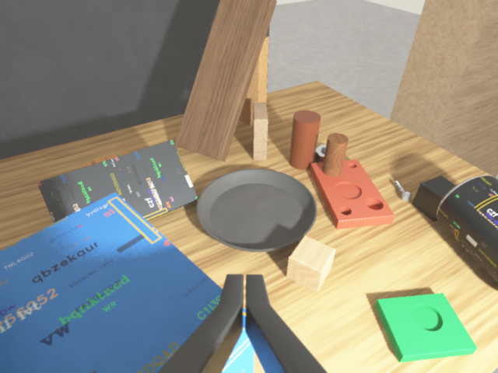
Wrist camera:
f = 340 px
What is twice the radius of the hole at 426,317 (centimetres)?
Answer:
3
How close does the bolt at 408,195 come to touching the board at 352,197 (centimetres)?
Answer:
3
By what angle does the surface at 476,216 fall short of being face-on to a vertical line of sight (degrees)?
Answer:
58
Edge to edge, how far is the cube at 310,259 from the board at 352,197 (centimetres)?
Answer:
6
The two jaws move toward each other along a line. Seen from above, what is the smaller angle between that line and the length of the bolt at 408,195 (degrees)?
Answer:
82
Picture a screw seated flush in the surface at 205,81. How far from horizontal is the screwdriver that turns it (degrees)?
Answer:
40
